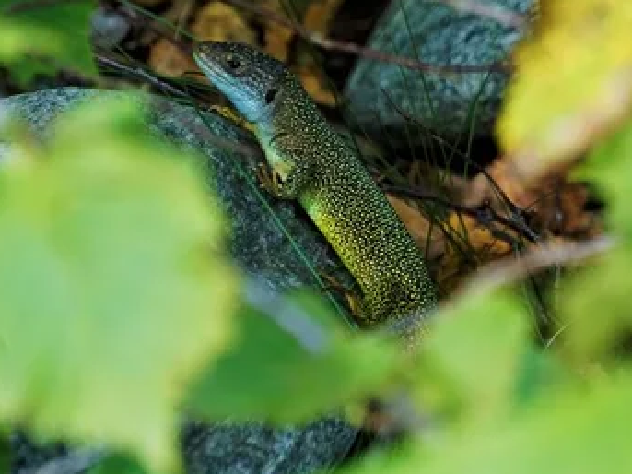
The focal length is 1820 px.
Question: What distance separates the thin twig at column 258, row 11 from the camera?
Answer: It's 23.2 in away.

